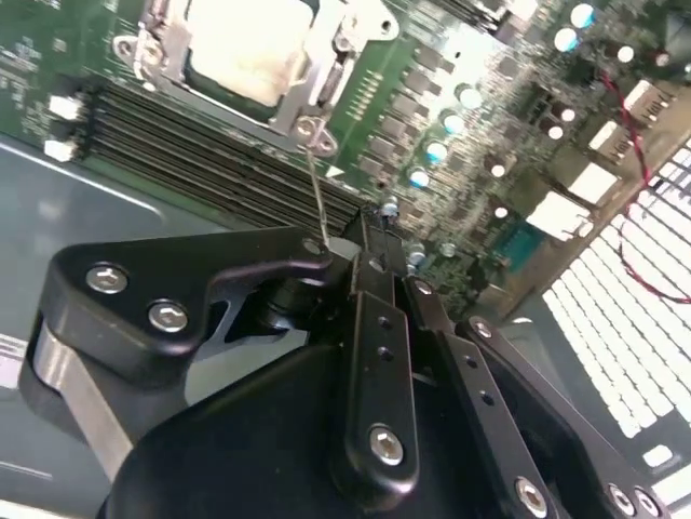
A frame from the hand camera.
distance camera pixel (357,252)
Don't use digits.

Thirteen centimetres

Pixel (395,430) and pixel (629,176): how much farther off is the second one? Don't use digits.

Eleven centimetres

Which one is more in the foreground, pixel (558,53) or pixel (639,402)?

Pixel (639,402)

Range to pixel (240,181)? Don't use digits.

Twenty-one centimetres

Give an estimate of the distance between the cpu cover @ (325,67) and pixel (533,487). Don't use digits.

Sixteen centimetres

